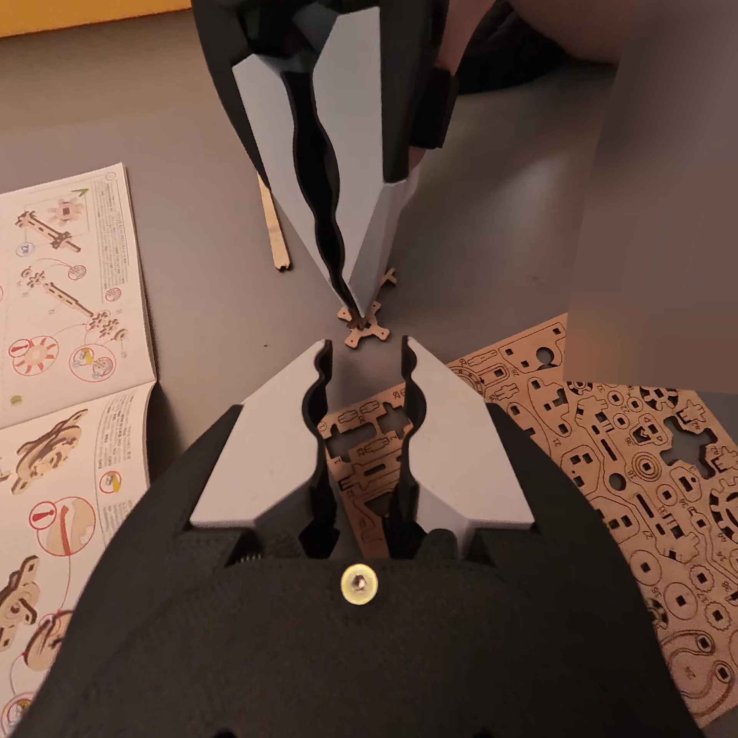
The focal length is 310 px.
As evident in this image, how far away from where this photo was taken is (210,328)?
16.8cm

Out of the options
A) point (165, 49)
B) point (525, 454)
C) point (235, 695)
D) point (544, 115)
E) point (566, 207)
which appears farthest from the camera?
point (165, 49)

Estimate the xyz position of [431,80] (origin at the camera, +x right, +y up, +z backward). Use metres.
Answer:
(0.022, 0.100, -0.107)

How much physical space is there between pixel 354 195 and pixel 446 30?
62mm

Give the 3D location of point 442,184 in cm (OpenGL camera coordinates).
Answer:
(4.7, 11.7, -19.7)

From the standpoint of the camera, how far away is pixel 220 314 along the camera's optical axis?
6.69 inches

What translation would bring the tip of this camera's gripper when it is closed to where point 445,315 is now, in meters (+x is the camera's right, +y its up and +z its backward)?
(0.043, 0.015, -0.017)

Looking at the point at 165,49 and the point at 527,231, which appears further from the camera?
the point at 165,49

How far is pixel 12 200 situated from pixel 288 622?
29.1 cm

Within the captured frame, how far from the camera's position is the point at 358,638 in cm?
4.5

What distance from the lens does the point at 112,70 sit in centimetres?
22.7

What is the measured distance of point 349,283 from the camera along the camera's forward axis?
13.8cm

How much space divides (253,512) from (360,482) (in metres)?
0.08

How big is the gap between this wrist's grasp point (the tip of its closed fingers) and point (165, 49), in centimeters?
28.6

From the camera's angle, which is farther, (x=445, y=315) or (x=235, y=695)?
(x=445, y=315)

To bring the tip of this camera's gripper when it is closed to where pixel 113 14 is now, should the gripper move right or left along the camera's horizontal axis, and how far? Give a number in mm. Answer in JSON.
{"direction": "left", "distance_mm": 196}

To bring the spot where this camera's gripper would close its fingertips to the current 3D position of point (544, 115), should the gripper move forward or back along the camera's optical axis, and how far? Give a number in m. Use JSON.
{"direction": "forward", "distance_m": 0.061}

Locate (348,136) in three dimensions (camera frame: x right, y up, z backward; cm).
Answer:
(-0.7, 7.7, -10.3)

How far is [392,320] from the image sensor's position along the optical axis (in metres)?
0.17

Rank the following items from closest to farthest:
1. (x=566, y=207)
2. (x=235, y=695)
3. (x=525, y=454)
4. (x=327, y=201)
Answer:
1. (x=235, y=695)
2. (x=525, y=454)
3. (x=327, y=201)
4. (x=566, y=207)

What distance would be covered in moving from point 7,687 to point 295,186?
0.716ft

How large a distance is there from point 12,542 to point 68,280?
0.13 metres

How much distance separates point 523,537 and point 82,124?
338 millimetres

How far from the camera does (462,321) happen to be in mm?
168

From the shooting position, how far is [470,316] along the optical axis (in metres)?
0.17

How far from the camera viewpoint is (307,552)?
136mm

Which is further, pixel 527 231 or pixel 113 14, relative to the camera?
pixel 113 14
